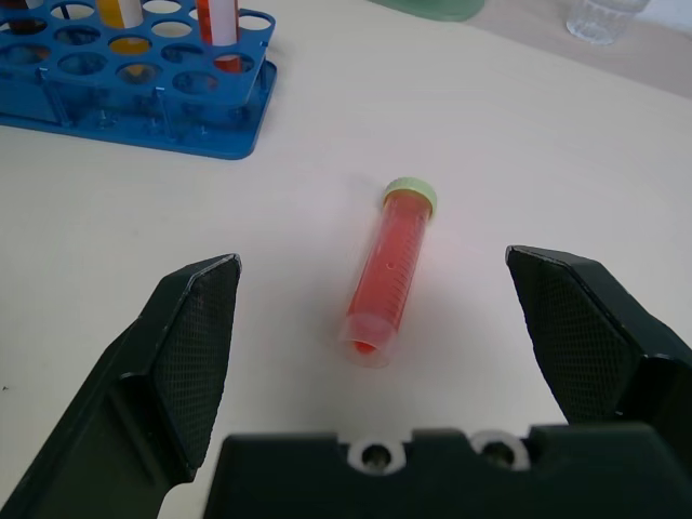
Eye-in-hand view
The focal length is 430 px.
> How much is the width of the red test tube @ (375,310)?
Just about 2.5 centimeters.
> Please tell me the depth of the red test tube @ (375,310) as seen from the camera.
About 20.6 centimeters from the camera.
